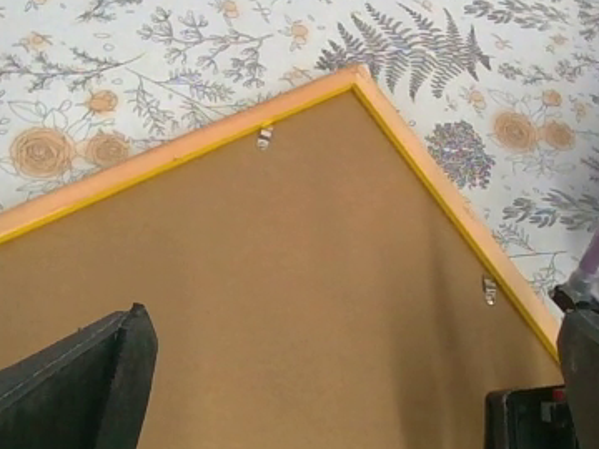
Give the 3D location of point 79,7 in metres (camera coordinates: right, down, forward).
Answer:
(-0.161, -0.160, 0.544)

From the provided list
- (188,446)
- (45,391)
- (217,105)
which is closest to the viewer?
(45,391)

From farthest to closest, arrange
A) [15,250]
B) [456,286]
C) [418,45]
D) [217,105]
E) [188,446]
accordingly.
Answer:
[418,45] > [217,105] > [456,286] > [15,250] > [188,446]

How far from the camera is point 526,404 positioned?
343 millimetres

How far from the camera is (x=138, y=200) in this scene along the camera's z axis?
0.478 metres

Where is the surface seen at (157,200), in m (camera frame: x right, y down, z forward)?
(-0.092, -0.016, 0.480)

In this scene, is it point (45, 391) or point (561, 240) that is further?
point (561, 240)

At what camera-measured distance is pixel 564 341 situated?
0.144 metres

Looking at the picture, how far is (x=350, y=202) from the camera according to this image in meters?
0.509

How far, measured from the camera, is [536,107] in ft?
1.947

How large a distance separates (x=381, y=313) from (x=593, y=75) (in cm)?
32.2

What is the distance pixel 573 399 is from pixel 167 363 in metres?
0.332

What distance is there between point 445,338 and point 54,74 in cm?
32.6

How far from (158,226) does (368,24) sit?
0.256 metres

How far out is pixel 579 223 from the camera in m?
0.550

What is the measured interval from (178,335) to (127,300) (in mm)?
38

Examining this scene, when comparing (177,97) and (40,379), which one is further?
(177,97)

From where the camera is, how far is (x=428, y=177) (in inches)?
20.63

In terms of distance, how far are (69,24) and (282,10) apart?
0.162 meters

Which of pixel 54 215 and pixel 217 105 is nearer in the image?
pixel 54 215

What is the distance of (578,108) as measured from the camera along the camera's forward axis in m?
0.603

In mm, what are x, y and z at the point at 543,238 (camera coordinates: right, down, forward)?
(188, 11, 537)

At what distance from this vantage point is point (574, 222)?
0.549 meters
